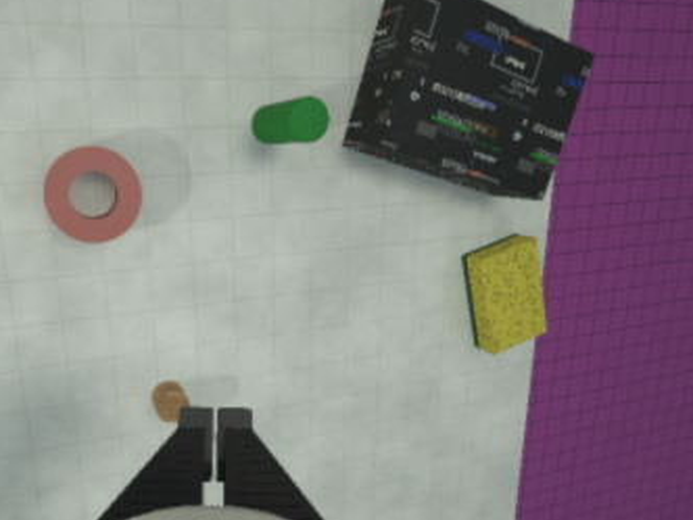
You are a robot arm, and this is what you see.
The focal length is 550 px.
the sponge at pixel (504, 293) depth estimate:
523 millimetres.
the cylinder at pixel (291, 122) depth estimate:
349 millimetres.
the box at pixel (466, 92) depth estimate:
427 millimetres.
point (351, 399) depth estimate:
499 millimetres.
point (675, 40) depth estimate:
1603 millimetres.
